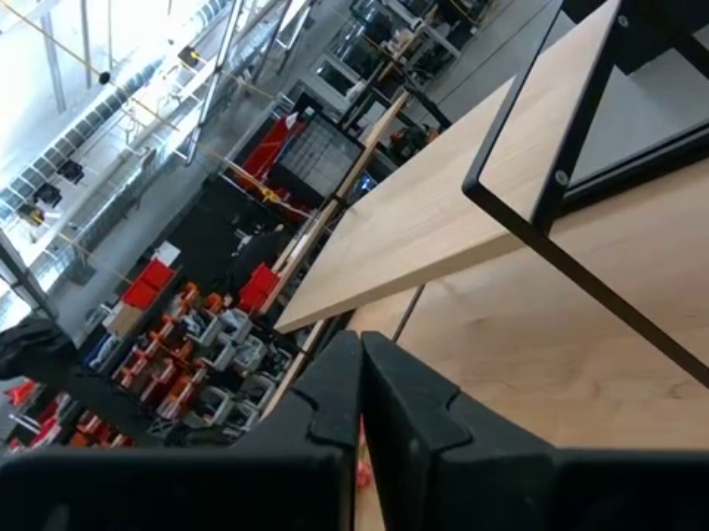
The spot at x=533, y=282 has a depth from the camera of 47 centimeters.
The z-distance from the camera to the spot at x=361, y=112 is 338 centimeters.
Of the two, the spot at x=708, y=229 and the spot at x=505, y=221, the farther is the spot at x=708, y=229.
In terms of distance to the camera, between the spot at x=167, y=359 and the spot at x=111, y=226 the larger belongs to the spot at x=111, y=226.
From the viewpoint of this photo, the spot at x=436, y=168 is 41 centimeters away.
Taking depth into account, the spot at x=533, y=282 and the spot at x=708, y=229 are 15 centimeters apart.
